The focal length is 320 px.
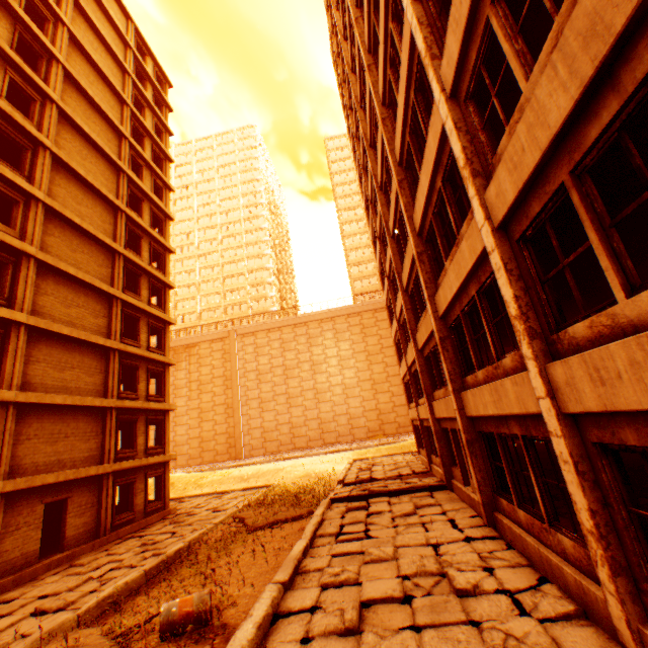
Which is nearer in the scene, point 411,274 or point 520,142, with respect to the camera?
point 520,142

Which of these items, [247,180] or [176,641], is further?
[247,180]

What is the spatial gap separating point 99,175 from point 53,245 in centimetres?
653

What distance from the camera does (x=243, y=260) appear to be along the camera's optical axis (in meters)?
63.7

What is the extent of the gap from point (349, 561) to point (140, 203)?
24969mm

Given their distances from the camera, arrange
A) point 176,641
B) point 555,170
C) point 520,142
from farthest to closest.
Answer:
point 176,641
point 520,142
point 555,170

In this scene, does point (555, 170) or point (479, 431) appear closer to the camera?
point (555, 170)

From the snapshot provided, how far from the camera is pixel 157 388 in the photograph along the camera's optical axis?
71.8 feet

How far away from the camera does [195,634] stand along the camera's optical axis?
18.4 ft

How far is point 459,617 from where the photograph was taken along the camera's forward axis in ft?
16.1

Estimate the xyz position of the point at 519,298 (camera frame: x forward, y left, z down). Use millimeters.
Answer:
(5059, -3059, -403)

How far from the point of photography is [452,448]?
12.7m

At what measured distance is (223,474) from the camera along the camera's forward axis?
30.0m

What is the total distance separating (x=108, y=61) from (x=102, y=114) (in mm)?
5308

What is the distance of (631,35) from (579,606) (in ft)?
22.7

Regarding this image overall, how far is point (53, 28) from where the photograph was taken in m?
17.9

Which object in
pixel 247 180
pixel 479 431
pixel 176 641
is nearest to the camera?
pixel 176 641

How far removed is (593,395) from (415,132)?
10265mm

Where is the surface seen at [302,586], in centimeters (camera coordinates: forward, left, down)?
(680, 46, 552)

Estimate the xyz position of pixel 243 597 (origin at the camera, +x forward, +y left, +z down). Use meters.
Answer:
(7.17, 1.78, 6.06)

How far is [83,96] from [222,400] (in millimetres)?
36800

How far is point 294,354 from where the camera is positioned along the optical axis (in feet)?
154

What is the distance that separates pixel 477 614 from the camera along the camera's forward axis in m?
5.02
